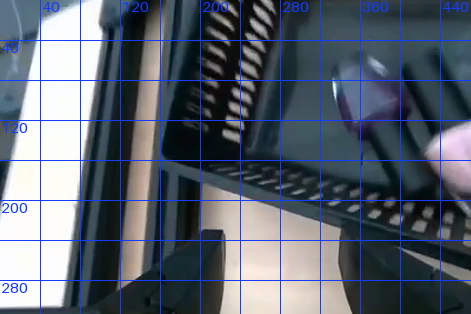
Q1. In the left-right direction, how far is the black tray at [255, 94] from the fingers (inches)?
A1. Left: 0.2 inches.

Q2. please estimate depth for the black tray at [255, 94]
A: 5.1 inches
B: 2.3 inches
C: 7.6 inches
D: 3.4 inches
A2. C

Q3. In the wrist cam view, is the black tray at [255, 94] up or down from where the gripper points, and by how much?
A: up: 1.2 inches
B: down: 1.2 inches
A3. A

